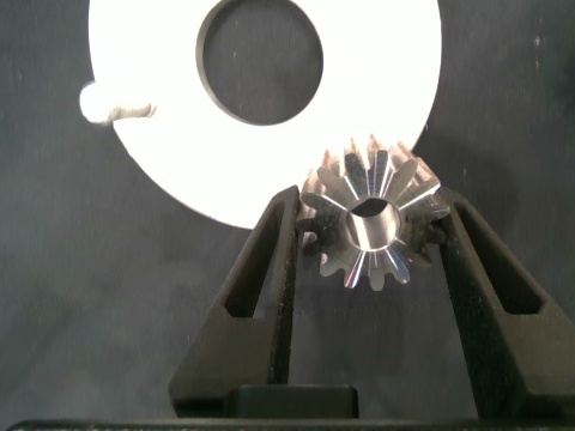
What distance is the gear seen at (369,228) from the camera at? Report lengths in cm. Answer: 11.3cm
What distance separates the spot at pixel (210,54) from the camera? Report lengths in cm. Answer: 16.1cm
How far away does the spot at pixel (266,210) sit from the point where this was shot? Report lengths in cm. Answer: 10.6cm
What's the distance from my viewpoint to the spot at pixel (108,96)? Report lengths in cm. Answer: 15.1cm
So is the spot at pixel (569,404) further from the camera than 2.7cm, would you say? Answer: yes
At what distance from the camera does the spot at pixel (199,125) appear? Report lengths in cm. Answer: 16.8cm
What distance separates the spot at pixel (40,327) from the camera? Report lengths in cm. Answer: 22.8cm
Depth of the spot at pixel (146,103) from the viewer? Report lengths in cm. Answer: 16.6cm
